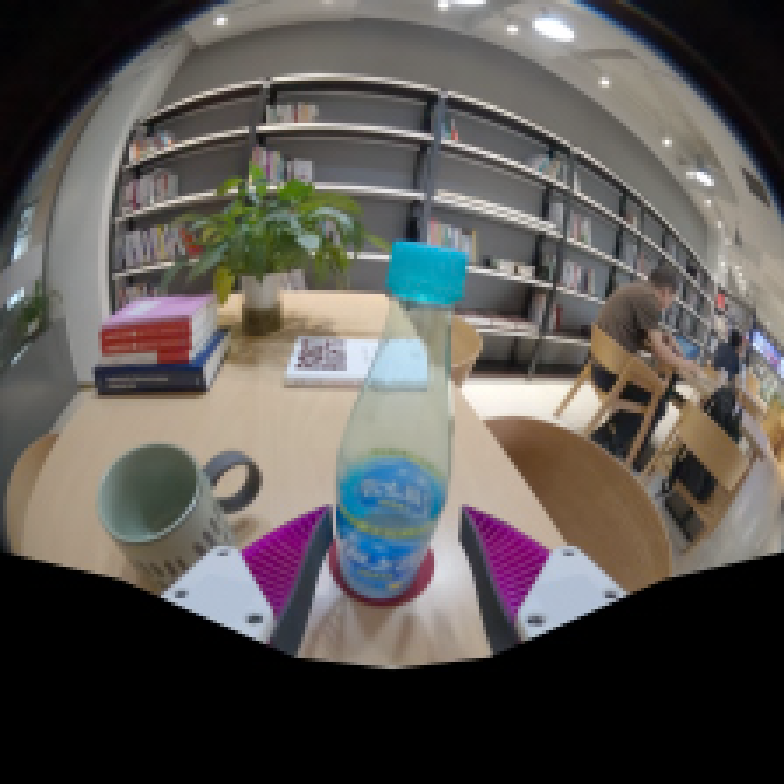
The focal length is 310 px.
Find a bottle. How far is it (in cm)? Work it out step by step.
Position in the image: (397, 446)
Endpoints: (351, 418), (449, 426)
Apparent size = √((449 - 351)² + (426 - 418)²) = 98 px
Real size ≈ 4.4 cm
Depth = focal length × real size / apparent size = 310 × 4.4 / 98 = 13.9 cm
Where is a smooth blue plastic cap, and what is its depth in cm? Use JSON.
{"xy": [418, 274], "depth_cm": 10.2}
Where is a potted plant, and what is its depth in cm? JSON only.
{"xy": [264, 232], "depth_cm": 43.2}
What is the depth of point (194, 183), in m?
1.331
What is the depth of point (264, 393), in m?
0.422
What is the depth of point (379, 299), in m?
0.991
